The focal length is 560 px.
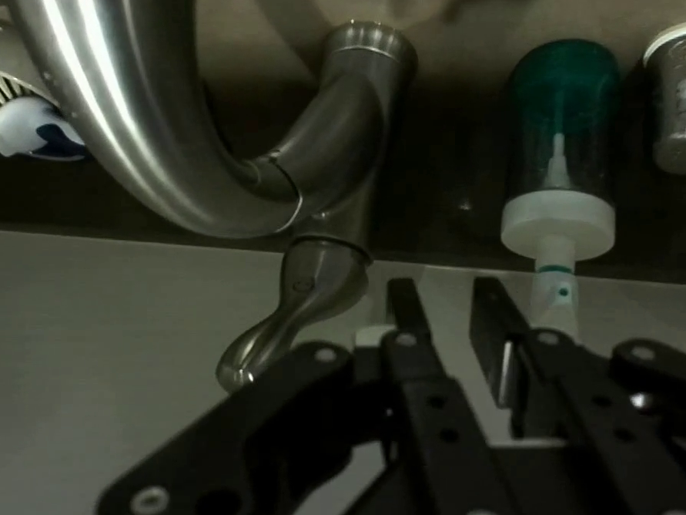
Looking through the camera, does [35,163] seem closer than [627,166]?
No

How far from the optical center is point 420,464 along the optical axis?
8.2 centimetres

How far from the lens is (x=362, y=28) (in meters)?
0.34

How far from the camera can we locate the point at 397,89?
13.60 inches

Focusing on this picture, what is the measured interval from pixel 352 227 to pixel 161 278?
22.4cm

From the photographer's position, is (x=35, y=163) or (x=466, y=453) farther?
(x=35, y=163)

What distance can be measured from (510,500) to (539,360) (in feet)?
0.17

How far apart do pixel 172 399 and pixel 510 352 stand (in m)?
0.34

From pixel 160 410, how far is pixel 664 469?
39.1 centimetres

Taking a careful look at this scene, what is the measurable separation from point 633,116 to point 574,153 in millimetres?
61

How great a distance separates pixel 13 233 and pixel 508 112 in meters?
0.44

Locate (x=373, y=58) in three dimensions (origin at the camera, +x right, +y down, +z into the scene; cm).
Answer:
(1.8, -11.9, 34.0)

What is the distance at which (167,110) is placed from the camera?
145 mm

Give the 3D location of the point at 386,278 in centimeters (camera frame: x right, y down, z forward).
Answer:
(3.1, 1.5, 41.1)

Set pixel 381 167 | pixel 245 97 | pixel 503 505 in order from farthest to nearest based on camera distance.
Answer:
pixel 245 97 > pixel 381 167 > pixel 503 505

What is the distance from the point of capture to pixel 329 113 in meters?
0.30

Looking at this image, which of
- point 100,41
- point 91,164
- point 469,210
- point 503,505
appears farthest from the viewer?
point 91,164

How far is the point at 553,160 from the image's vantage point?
1.031 ft

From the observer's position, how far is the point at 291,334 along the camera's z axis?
10.84 inches

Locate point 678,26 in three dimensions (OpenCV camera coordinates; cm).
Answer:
(18.0, -12.4, 30.4)

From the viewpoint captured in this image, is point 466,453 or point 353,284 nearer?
point 466,453

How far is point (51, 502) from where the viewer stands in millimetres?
408

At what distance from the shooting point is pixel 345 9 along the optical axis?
338 millimetres
